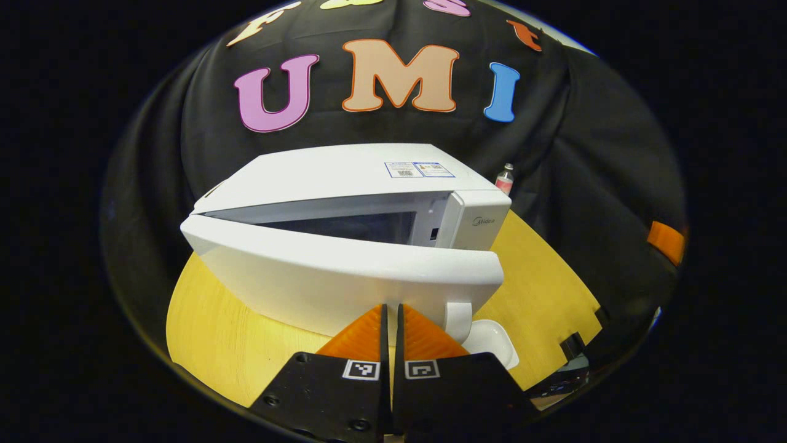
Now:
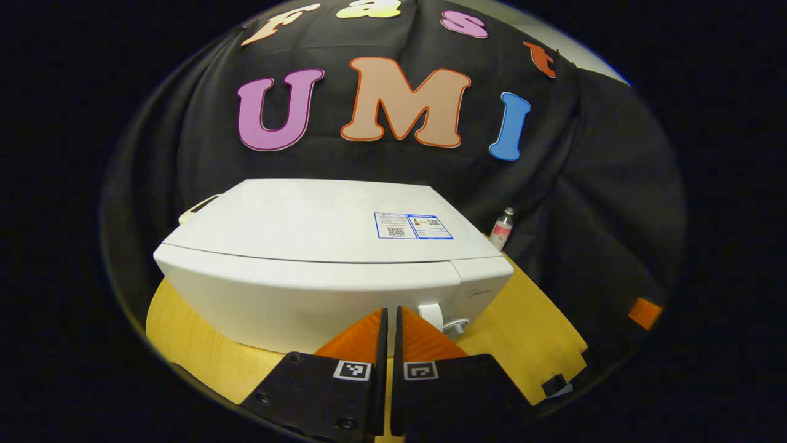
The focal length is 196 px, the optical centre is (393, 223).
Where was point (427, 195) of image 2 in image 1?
[428, 150]
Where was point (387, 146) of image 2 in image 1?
[387, 114]
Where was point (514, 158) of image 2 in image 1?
[509, 120]
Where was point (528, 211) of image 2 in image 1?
[528, 170]
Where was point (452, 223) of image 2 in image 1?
[453, 167]
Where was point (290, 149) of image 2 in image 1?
[295, 127]
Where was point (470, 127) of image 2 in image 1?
[463, 93]
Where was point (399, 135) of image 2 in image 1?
[398, 104]
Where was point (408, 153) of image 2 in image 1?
[408, 120]
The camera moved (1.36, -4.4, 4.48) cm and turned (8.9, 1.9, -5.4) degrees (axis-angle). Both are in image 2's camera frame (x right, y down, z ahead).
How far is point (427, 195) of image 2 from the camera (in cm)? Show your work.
Match in image 1: (428, 150)
Lens distortion: too large to triangulate
Depth ≈ 34.8 cm
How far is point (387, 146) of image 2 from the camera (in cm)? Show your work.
Match in image 1: (387, 114)
Lens distortion: too large to triangulate
Depth ≈ 56.2 cm
